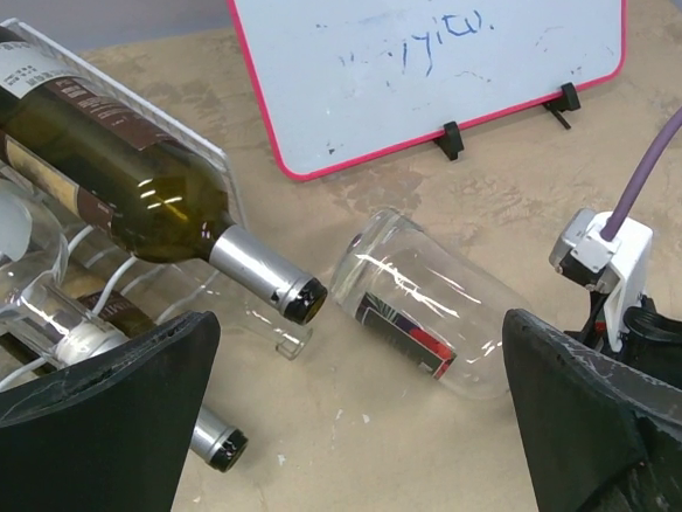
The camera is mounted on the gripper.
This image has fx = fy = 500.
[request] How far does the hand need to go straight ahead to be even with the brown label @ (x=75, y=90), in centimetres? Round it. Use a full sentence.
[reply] Looking down the gripper's axis, the fingertips are behind the brown label @ (x=75, y=90) by 19 cm.
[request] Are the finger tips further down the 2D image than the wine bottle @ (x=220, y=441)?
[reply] No.
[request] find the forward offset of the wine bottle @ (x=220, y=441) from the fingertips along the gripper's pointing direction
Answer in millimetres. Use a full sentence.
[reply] The axial distance from the jaws to the wine bottle @ (x=220, y=441) is 43 mm.
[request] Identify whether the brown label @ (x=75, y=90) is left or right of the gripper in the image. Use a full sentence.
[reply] From the hand's current position, the brown label @ (x=75, y=90) is to the left.
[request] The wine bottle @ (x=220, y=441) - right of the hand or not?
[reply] no
